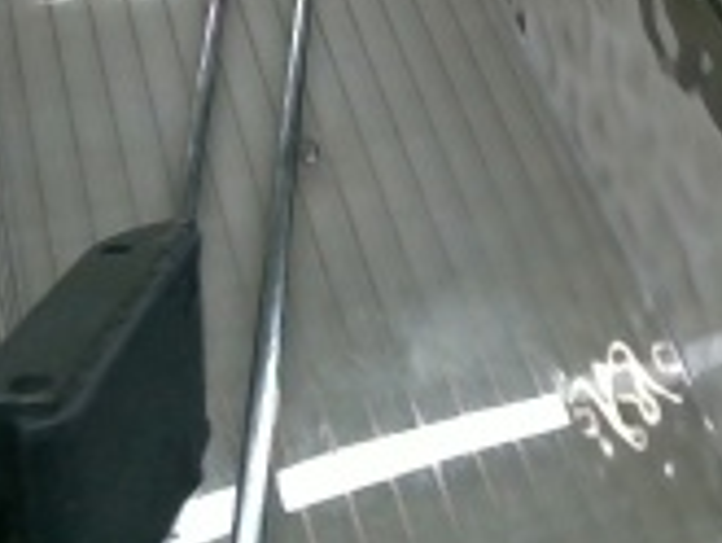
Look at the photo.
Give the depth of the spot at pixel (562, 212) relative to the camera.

Depth: 251 millimetres.

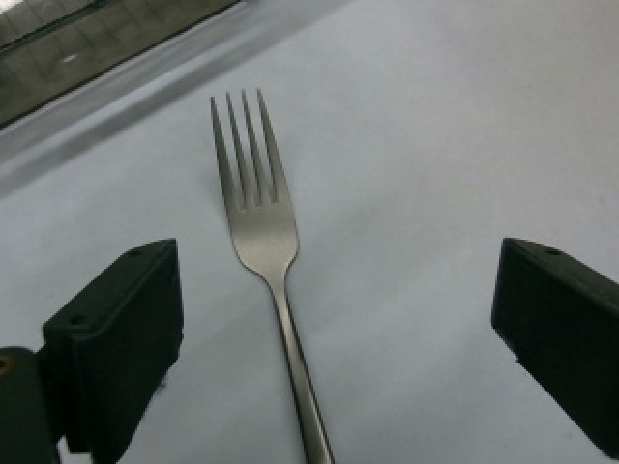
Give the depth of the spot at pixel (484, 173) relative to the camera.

Depth: 167 millimetres.

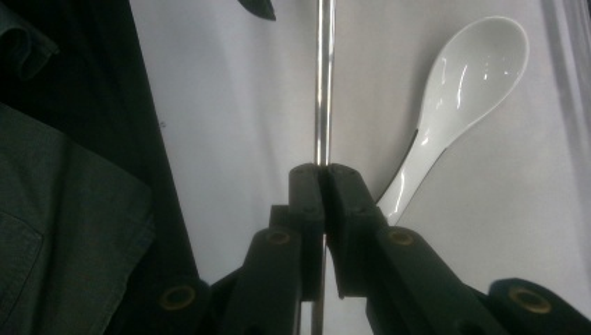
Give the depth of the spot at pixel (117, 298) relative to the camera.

Depth: 206 millimetres.

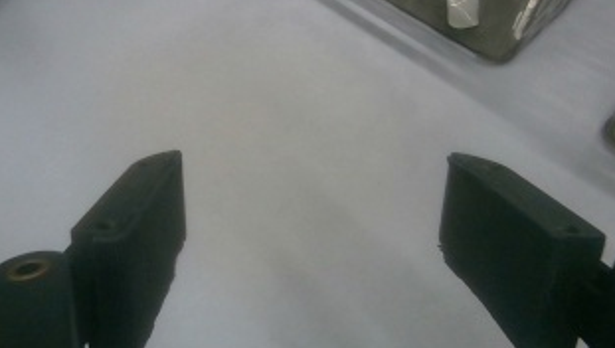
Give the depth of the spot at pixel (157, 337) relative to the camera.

Depth: 168 millimetres.

